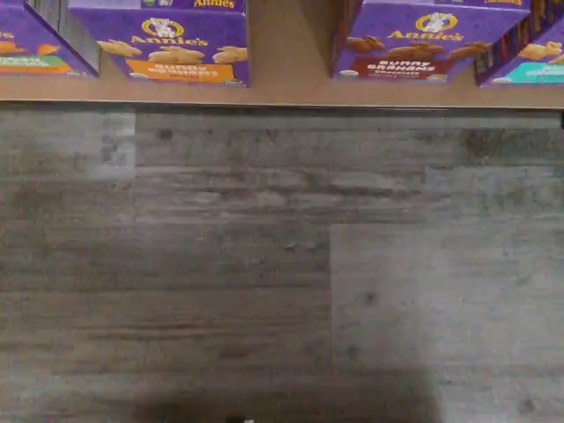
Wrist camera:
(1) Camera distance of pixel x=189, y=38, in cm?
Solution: 46.4 centimeters
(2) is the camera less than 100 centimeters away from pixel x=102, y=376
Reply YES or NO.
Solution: YES
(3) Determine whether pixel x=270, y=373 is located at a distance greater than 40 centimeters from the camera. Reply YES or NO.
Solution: YES
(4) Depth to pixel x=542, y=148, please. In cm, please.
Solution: 70.8 centimeters
